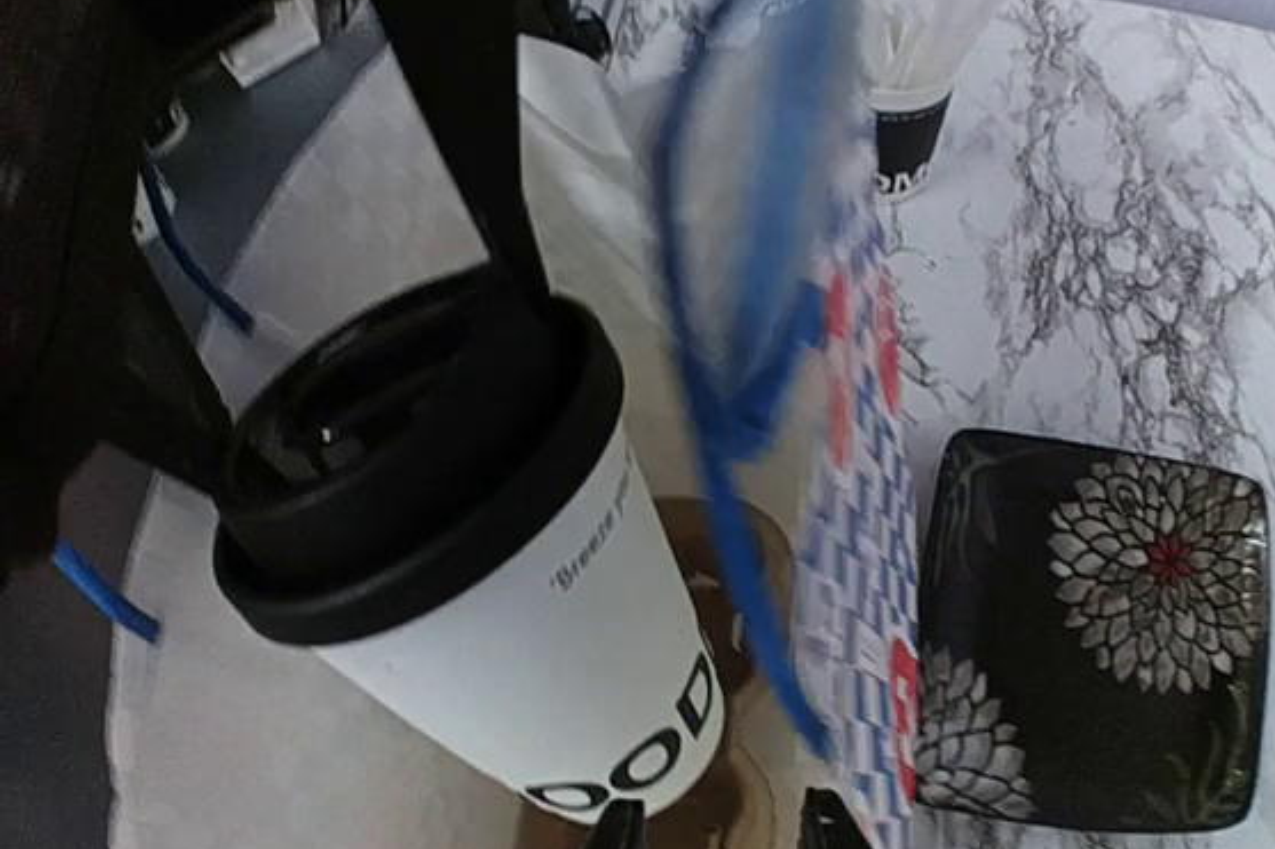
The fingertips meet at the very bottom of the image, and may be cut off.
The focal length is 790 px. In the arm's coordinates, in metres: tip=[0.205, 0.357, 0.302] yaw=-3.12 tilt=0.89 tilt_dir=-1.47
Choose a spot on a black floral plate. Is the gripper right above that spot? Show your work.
Black floral plate: at (1090, 575)
Where the gripper would land: (772, 795)
Gap right in the picture ≈ 0.168 m
Gap up in the picture ≈ 0.097 m
Picture right, in the arm's axes = (cos(yaw), sin(yaw)) = (cos(-3.12), sin(-3.12)) = (-1.000, -0.022)
Picture up, in the arm's axes = (-sin(yaw), cos(yaw)) = (0.022, -1.000)
Move = gap right × picture right + gap up × picture up = 0.168 × (-1.000, -0.022) + 0.097 × (0.022, -1.000) = (-0.166, -0.101) m
New position = tip + move = (0.205, 0.357) + (-0.166, -0.101) = (0.039, 0.256) m
Distance to move = √((-0.166)² + (-0.101)²) = 0.194 m
Lined up (within 0.02 m)? 0.194 ≥ 0.02, so no
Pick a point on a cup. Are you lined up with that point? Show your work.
Cup: at (907, 113)
Where the gripper would land: (772, 795)
Gap right in the picture ≈ 0.089 m
Gap up in the picture ≈ 0.334 m
Picture right, in the arm's axes = (cos(yaw), sin(yaw)) = (cos(-3.12), sin(-3.12)) = (-1.000, -0.022)
Picture up, in the arm's axes = (-sin(yaw), cos(yaw)) = (0.022, -1.000)
Move = gap right × picture right + gap up × picture up = 0.089 × (-1.000, -0.022) + 0.334 × (0.022, -1.000) = (-0.082, -0.336) m
New position = tip + move = (0.205, 0.357) + (-0.082, -0.336) = (0.123, 0.021) m
Distance to move = √((-0.082)² + (-0.336)²) = 0.346 m
Lined up (within 0.02 m)? 0.346 ≥ 0.02, so no
